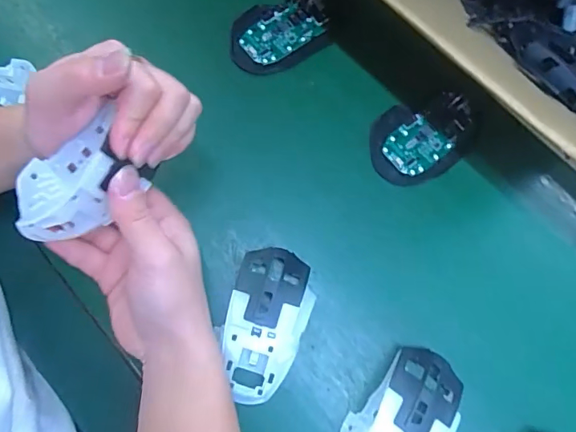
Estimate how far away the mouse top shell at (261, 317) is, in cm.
37.6
